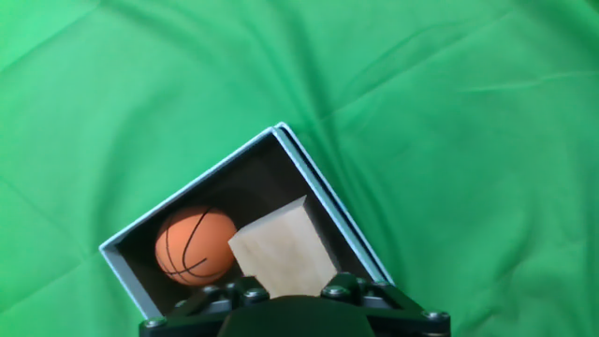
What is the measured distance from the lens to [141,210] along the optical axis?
363mm

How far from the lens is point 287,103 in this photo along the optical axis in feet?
1.146

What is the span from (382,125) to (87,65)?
25.5 centimetres

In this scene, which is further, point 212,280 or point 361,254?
point 212,280

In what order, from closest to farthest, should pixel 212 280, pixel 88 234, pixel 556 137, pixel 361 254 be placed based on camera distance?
1. pixel 361 254
2. pixel 212 280
3. pixel 556 137
4. pixel 88 234

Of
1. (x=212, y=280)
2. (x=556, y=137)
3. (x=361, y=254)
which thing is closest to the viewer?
(x=361, y=254)

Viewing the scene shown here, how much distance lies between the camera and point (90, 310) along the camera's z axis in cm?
37.0

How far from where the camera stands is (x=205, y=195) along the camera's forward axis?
35.5 centimetres

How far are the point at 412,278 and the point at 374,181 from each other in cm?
8.4

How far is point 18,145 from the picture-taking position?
37.1cm

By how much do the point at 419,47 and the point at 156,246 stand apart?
25.3 centimetres

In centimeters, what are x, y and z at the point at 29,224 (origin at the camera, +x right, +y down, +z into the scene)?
(-24.0, 5.2, 37.3)

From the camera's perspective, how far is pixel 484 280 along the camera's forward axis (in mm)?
338

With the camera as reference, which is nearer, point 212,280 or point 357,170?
point 212,280

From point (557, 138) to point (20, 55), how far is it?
1.483ft

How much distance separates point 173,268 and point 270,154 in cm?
11.5

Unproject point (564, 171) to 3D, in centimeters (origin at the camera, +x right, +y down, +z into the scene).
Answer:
(20.5, 0.6, 33.2)

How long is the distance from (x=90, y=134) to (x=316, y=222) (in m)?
0.212

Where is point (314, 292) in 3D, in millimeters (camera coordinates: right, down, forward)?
(8, 87, 289)

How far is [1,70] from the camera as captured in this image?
370 mm

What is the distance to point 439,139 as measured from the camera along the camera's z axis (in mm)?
340

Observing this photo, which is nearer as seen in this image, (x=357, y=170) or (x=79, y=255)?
(x=357, y=170)

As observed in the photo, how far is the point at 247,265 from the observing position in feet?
0.958
